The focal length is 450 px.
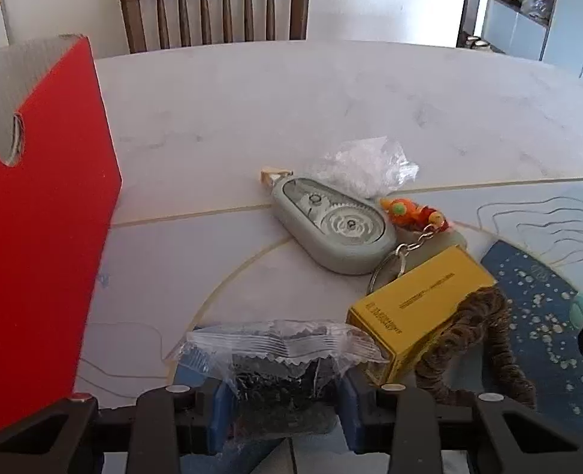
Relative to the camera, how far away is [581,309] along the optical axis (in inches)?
6.65

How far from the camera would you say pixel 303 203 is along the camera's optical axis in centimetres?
26.1

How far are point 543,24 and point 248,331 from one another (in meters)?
2.844

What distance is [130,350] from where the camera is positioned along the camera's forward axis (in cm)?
20.0

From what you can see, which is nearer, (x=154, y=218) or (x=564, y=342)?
(x=564, y=342)

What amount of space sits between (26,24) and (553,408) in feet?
4.165

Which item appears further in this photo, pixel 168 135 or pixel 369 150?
pixel 168 135

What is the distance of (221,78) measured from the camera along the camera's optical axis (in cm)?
41.8

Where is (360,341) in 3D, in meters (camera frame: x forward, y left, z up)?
(0.135, -0.021, -0.032)

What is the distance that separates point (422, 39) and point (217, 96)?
3.563 feet

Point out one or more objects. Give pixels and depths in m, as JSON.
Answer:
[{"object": "yellow box", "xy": [422, 311], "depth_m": 0.182}, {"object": "red open box", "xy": [8, 245], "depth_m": 0.137}, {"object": "grey gear-faced gadget", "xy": [338, 227], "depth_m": 0.246}]

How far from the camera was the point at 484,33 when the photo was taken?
2.730 metres

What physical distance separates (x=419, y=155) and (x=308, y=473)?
24.5 cm

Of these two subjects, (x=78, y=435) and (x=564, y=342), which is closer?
(x=78, y=435)

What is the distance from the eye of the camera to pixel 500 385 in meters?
0.185

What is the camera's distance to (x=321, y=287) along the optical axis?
0.233 meters

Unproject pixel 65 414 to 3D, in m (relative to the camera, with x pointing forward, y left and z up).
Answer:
(0.081, 0.048, -0.037)

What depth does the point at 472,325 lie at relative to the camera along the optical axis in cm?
17.5
